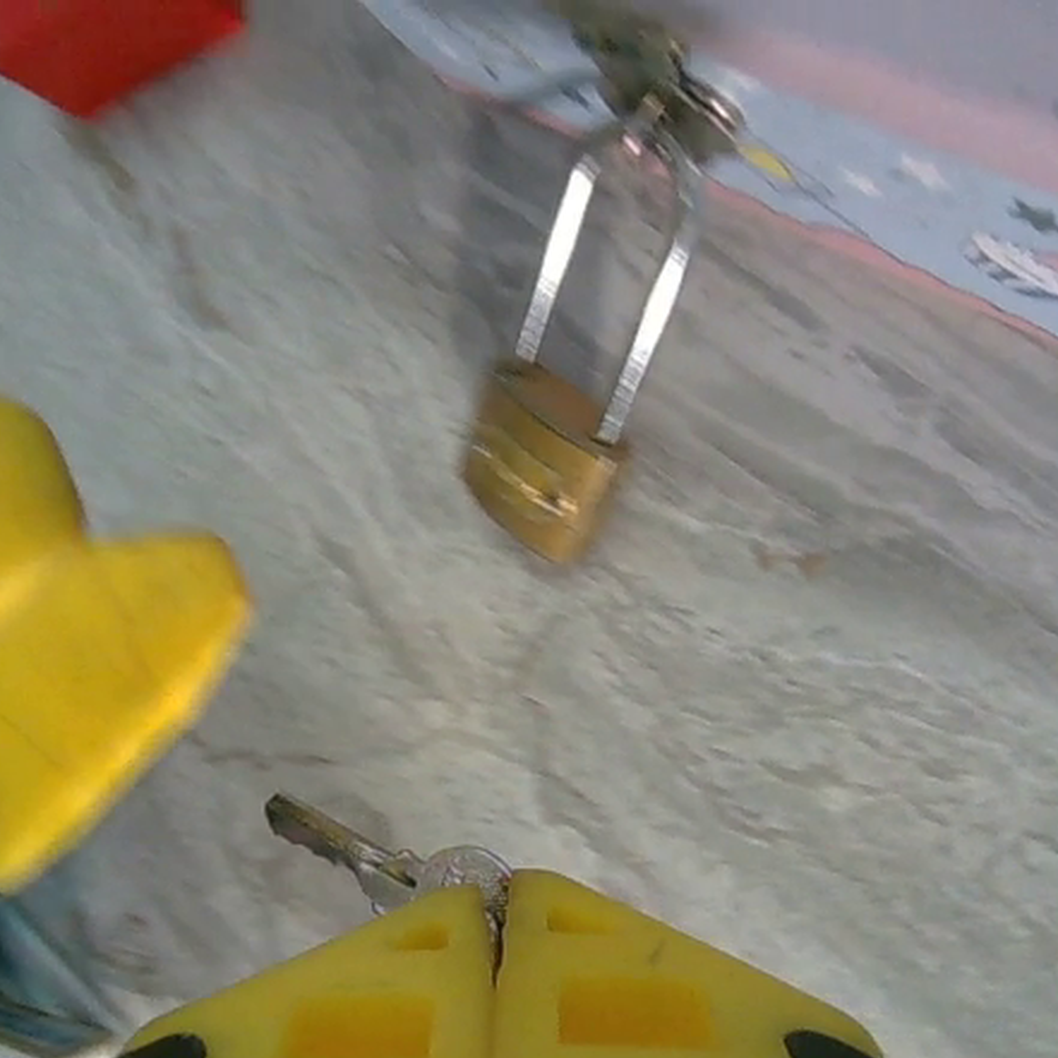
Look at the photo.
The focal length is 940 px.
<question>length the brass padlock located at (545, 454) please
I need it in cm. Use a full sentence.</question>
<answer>Judging from the image, the brass padlock located at (545, 454) is about 7 cm long.</answer>
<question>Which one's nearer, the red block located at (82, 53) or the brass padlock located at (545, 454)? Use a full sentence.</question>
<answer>Of the two, the red block located at (82, 53) and the brass padlock located at (545, 454), the one nearest the camera is the brass padlock.</answer>
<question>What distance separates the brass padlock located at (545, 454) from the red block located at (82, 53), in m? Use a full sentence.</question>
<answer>Between the brass padlock located at (545, 454) and the red block located at (82, 53), the distance is 0.17 m.</answer>
